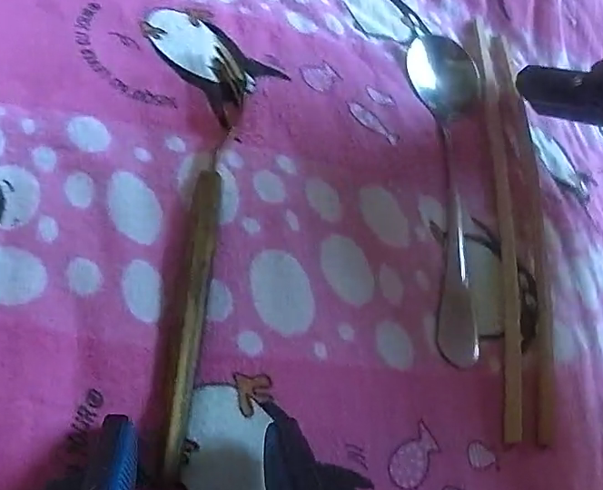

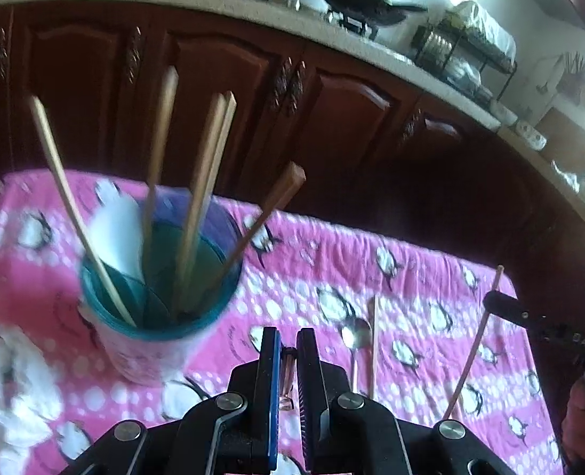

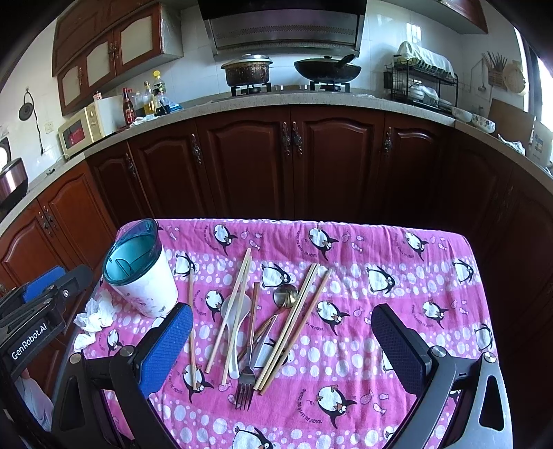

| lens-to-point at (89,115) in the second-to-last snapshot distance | 0.733 m |
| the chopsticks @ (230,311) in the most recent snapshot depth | 0.325 m |
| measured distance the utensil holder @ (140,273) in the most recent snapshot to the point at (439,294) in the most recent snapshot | 0.495 m |
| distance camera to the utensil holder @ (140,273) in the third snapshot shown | 0.256 m |
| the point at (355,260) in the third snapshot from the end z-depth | 0.171 m |
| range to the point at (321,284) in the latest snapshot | 0.348 m |
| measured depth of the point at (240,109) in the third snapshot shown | 0.712 m |
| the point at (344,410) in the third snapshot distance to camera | 0.201 m |
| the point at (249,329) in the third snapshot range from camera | 0.300 m |
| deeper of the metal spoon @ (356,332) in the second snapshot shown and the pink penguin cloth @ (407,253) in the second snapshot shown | the pink penguin cloth |
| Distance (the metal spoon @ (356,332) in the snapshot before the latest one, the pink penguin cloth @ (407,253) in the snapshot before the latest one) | 0.158 m |
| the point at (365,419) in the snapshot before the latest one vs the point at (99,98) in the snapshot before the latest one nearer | the point at (365,419) in the snapshot before the latest one |
